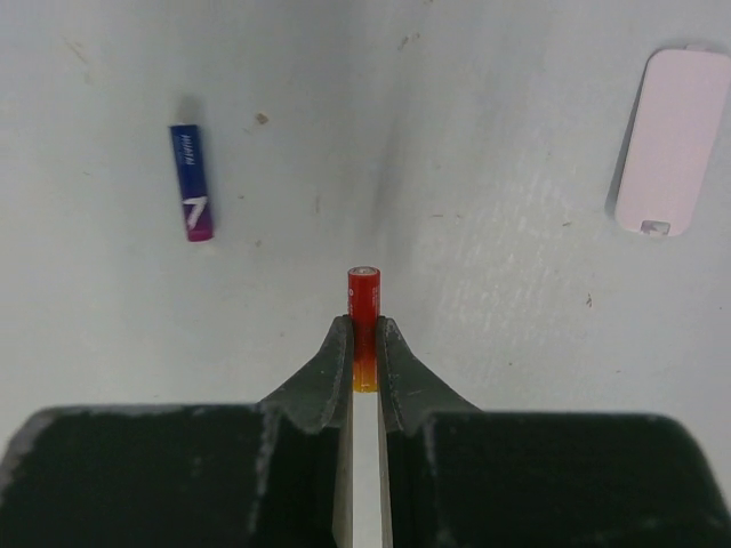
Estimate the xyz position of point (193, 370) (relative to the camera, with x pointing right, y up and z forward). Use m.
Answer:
(-0.079, -0.042, 0.199)

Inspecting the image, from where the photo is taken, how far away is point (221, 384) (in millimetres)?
200

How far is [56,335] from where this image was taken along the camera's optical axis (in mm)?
198

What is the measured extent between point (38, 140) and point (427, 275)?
16.1 centimetres

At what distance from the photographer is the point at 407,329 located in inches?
7.30

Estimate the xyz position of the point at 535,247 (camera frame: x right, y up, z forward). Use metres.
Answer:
(0.063, 0.011, 0.171)

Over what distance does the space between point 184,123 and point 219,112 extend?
0.048 ft

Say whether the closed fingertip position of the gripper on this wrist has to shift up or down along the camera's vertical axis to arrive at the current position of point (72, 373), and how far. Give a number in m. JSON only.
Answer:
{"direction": "down", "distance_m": 0.028}

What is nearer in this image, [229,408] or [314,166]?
[229,408]

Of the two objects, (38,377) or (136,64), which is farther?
(38,377)

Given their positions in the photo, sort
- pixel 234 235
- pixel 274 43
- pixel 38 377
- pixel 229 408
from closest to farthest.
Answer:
pixel 229 408
pixel 274 43
pixel 234 235
pixel 38 377

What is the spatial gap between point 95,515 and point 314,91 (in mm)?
153

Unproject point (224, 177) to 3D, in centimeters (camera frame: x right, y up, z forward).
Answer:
(-5.6, 3.8, 17.1)

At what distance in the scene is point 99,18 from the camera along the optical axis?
0.156m

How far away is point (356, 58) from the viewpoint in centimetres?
15.5

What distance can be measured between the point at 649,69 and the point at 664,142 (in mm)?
25

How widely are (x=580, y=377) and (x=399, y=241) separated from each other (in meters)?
0.096

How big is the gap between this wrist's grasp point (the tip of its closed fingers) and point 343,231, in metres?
0.044

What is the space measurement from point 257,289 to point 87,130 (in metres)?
0.088

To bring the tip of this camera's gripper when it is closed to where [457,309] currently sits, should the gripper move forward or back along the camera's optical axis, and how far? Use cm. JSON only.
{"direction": "forward", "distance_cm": 3.2}

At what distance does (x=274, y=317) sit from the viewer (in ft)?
0.617

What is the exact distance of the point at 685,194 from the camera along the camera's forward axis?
156 millimetres

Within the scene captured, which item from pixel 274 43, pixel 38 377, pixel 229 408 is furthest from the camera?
pixel 38 377

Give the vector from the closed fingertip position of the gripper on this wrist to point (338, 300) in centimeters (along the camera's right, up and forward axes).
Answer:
(-1.2, 0.7, 3.4)

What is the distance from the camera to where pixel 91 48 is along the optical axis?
15.9cm

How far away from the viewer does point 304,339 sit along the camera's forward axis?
0.190m
